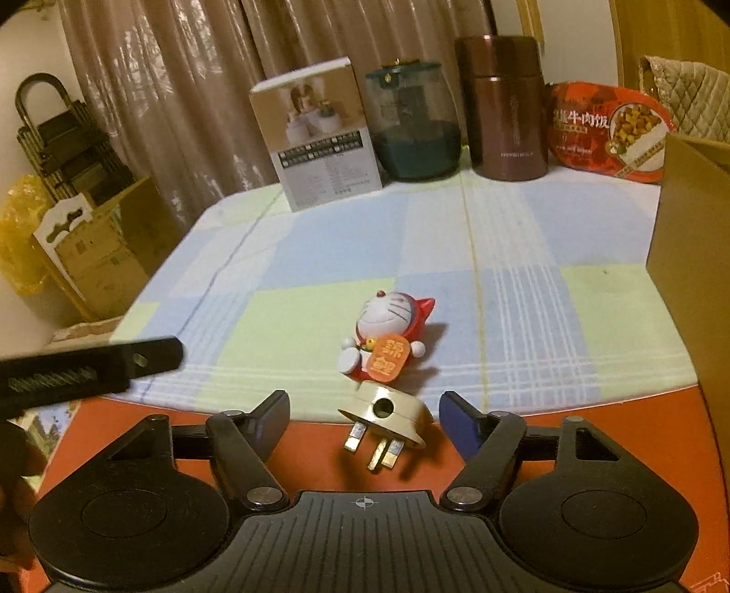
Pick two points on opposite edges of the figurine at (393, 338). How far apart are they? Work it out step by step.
Real size ≈ 4.5 cm
Edges: (355, 331), (425, 345)
Size in pixels = √((425 − 355)² + (345 − 331)²) = 71 px
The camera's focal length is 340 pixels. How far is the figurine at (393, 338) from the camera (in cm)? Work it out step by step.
Depth = focal length × real size / size in pixels = 340 × 4.5 / 71 = 21.5 cm
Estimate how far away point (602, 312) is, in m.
0.21
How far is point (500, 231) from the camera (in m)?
0.31
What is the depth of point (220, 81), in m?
1.06
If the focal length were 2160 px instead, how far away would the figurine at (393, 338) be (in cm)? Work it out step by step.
Depth = focal length × real size / size in pixels = 2160 × 4.5 / 71 = 136.9 cm
